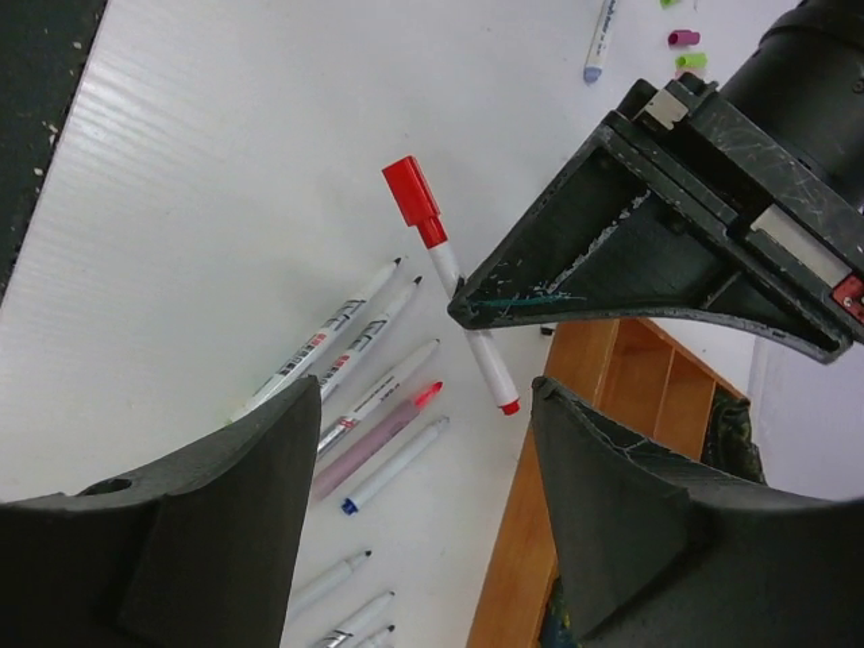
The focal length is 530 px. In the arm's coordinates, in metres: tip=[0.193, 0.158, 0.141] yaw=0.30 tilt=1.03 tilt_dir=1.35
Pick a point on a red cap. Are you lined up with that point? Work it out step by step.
Red cap: pixel (402, 176)
Going straight down, the gripper lands at: (248, 349)
Offset right in the picture ≈ 0.021 m
Offset up in the picture ≈ 0.068 m
Picture right, in the arm's axes = (cos(yaw), sin(yaw)) = (cos(0.30), sin(0.30)) = (0.955, 0.296)
Picture up, in the arm's axes = (-sin(yaw), cos(yaw)) = (-0.296, 0.955)
Move = offset right × picture right + offset up × picture up = 0.021 × (0.955, 0.296) + 0.068 × (-0.296, 0.955) = (0.000, 0.071) m
Target = tip + move = (0.193, 0.158) + (0.000, 0.071) = (0.193, 0.229) m
Length of the move = √(0.000² + 0.071²) = 0.071 m
Lined up (within 0.02 m)? 0.071 ≥ 0.02, so no
